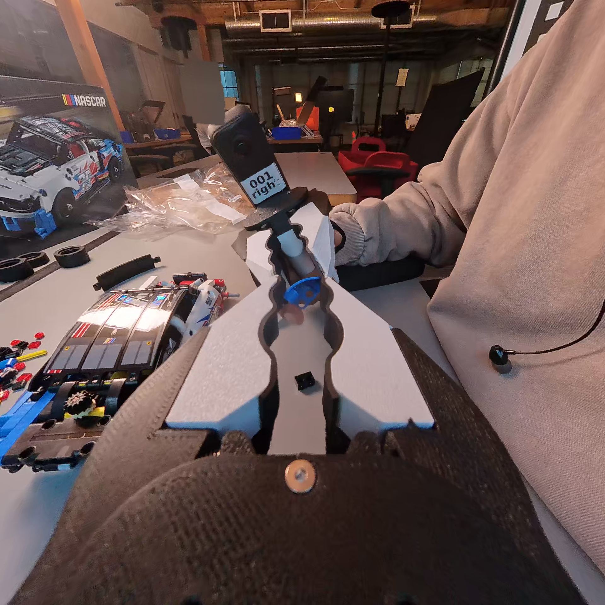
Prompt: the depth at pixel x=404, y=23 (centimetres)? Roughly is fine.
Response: The z-distance from the camera to pixel x=404, y=23 is 449 centimetres.

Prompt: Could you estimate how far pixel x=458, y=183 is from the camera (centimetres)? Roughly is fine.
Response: From where the picture was taken, pixel x=458, y=183 is about 34 centimetres away.

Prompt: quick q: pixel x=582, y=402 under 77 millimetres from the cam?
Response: No

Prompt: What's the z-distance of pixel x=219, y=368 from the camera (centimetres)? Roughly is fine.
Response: From the viewpoint of this photo, pixel x=219, y=368 is 8 centimetres away.

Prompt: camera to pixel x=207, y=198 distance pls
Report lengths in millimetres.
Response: Seen from the camera, pixel x=207, y=198 lies at a depth of 586 millimetres.

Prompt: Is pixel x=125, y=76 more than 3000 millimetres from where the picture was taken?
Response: Yes

